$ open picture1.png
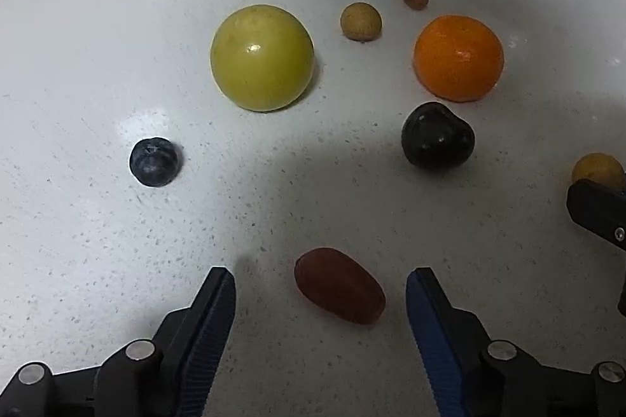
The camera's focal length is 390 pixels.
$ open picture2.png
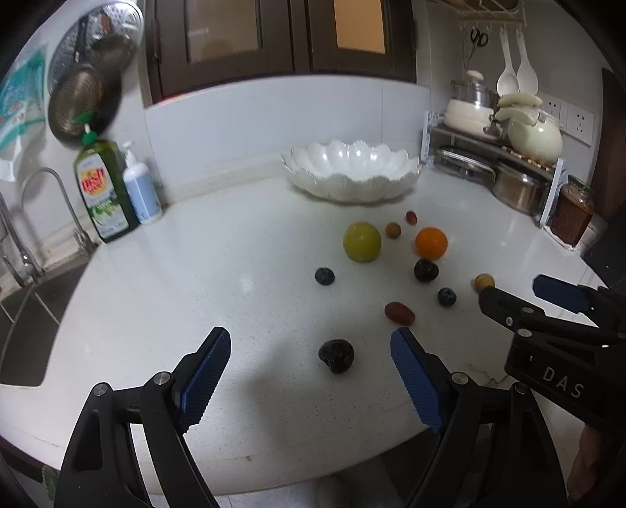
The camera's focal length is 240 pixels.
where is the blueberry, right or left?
right

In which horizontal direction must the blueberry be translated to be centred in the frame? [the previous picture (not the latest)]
right

